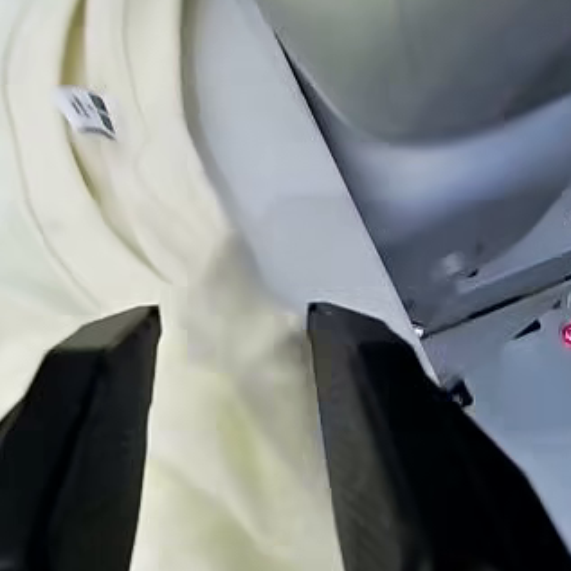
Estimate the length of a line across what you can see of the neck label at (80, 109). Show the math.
Actual size ≈ 1.8 cm
Endpoints: (57, 105), (112, 116)
Apparent size = sqrt((112 - 57)^2 + (116 - 105)^2) = 56 px
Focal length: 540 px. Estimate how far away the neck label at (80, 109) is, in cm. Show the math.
Distance from the camera = focal length * actual size / apparent size = 540 * 1.8 / 56 = 17.4 cm
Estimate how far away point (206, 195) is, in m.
0.147
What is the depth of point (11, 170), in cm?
16.8
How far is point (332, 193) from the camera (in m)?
0.151
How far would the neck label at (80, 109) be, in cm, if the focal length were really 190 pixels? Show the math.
Distance from the camera = focal length * actual size / apparent size = 190 * 1.8 / 56 = 6.1 cm
